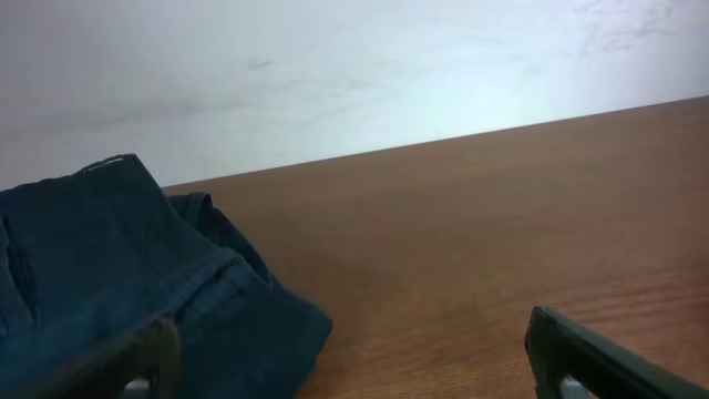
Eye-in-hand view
end effector to the garment @ (x=122, y=254) axial - 115 millimetres
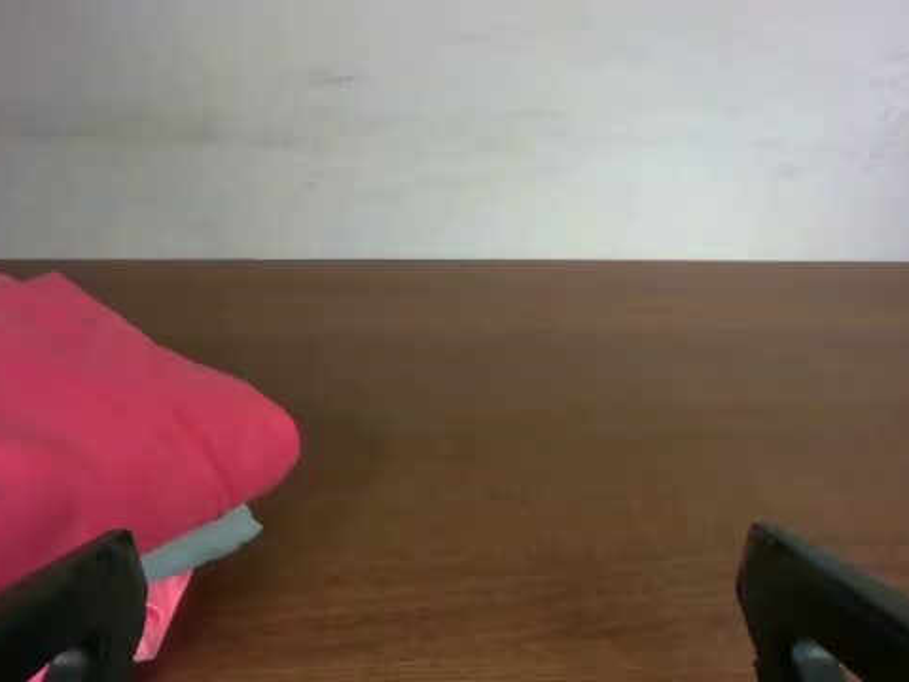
end effector to the garment @ (x=38, y=434) axial - 100 millimetres
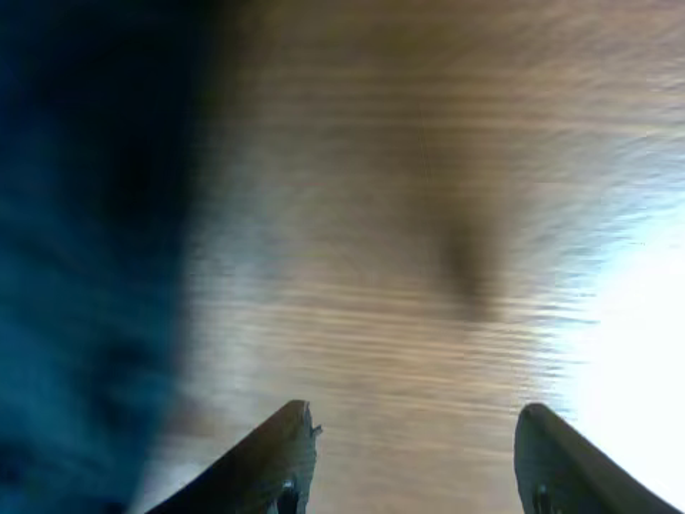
end effector to the garment @ (x=80, y=69) axial - 35 millimetres
